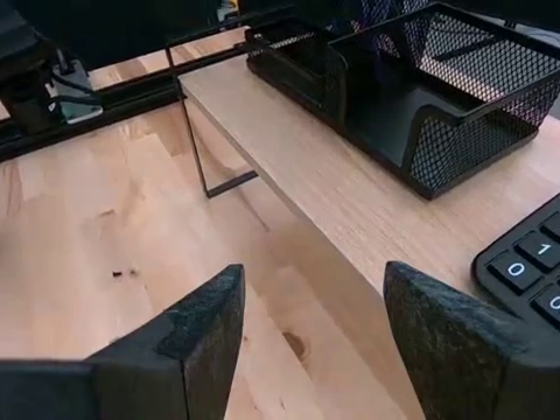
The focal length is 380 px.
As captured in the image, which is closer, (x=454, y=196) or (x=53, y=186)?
(x=454, y=196)

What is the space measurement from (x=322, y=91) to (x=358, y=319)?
193mm

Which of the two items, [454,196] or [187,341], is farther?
[454,196]

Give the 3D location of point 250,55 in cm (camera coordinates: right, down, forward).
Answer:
(-2.6, -13.4, 32.6)

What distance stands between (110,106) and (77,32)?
2.760 ft

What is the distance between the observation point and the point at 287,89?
29.3 centimetres

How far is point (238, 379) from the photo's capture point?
298mm

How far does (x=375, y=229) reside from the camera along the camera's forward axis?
21.2cm

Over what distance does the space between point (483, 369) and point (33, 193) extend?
521mm

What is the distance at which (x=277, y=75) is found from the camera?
0.989 ft

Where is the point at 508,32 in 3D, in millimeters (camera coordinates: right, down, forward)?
(150, -117, 247)

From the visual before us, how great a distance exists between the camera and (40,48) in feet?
1.444

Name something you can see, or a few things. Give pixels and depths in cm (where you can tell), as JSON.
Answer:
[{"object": "black mesh organizer", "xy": [429, 95]}, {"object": "wooden riser shelf", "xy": [371, 200], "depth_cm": 22.7}]

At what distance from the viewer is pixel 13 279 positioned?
37.4cm

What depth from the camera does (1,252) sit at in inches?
15.70

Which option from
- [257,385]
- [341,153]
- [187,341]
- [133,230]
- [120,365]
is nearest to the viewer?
[120,365]

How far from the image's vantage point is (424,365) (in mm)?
83

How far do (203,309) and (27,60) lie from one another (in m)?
0.497
